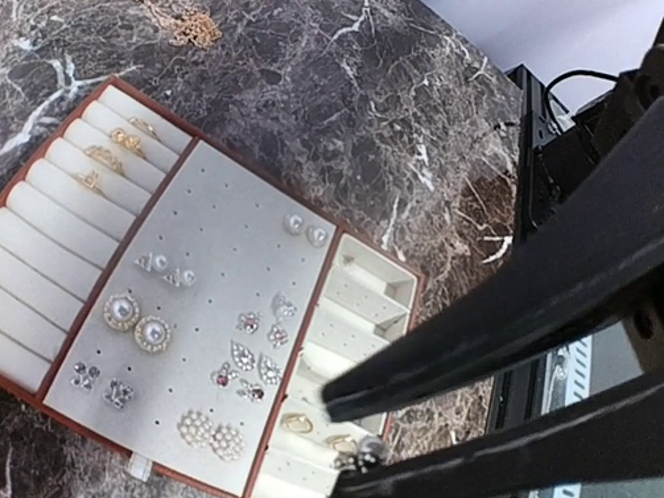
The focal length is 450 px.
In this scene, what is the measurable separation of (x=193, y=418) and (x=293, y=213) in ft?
0.38

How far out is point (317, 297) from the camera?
0.22 m

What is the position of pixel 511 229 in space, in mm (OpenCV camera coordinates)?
(159, -17, 381)

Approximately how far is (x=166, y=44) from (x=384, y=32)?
22.5 cm

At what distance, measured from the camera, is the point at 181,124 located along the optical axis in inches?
8.72

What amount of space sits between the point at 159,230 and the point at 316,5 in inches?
10.87

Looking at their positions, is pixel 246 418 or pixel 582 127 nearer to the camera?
pixel 246 418

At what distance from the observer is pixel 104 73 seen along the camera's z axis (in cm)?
23.3

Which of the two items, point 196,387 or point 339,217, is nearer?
point 196,387

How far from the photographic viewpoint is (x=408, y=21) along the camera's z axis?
0.44 m

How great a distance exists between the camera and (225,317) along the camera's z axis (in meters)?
0.20

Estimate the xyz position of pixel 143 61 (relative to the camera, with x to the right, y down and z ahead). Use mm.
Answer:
(-119, -116, 250)

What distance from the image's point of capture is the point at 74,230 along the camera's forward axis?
0.572 feet

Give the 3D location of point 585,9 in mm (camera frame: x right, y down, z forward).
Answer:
(331, -317, 475)

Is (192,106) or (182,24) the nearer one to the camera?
(192,106)

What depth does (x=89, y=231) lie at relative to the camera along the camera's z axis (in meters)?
0.18

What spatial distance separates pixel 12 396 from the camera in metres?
0.15

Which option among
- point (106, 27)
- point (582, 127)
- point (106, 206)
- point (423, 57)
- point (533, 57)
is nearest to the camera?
point (106, 206)

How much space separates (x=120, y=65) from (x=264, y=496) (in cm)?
24.6

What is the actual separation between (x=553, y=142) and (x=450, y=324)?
43.4 cm

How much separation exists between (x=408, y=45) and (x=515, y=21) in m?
0.23

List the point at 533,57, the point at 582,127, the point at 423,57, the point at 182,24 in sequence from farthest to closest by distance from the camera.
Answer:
the point at 533,57, the point at 423,57, the point at 582,127, the point at 182,24

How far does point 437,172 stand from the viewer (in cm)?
35.4
